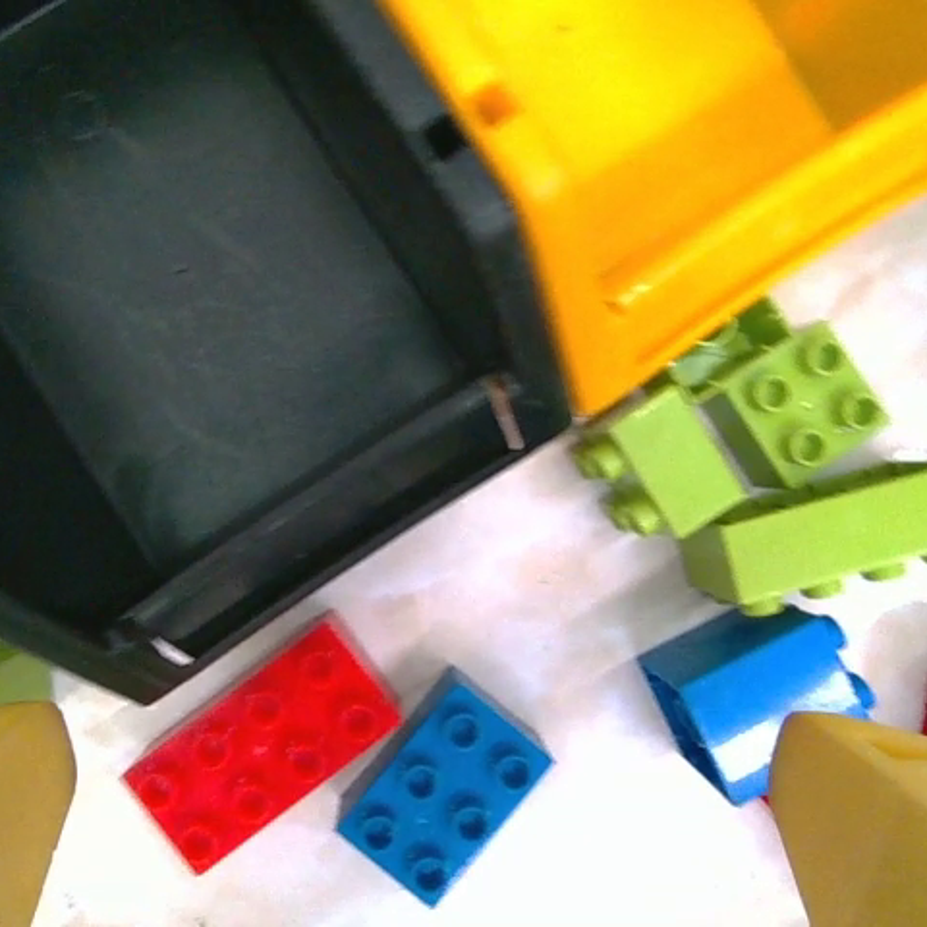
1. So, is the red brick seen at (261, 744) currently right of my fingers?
no
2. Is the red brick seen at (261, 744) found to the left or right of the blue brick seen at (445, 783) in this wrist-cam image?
left
